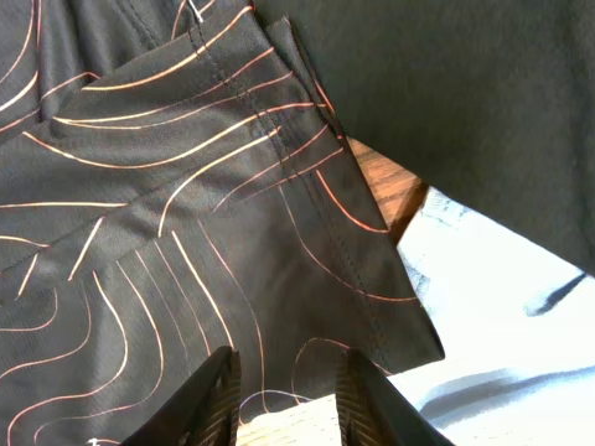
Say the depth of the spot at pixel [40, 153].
5.8 inches
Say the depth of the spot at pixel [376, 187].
5.5 inches
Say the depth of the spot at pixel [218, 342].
6.4 inches
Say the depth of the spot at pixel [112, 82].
5.4 inches
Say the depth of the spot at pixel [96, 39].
5.3 inches
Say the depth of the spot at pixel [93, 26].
5.2 inches
